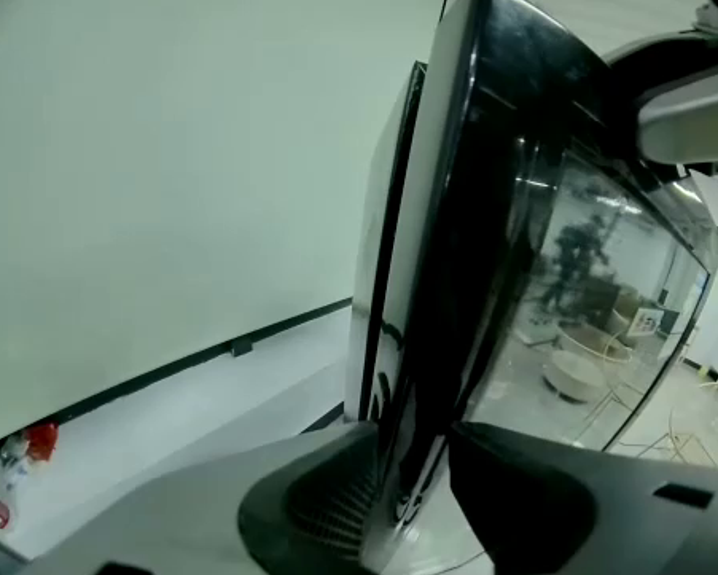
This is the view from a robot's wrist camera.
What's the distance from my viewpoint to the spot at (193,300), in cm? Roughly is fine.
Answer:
64
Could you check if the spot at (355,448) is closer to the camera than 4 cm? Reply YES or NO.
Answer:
NO.
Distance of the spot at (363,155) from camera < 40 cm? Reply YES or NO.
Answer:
NO.
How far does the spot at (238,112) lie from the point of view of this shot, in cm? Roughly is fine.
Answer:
55
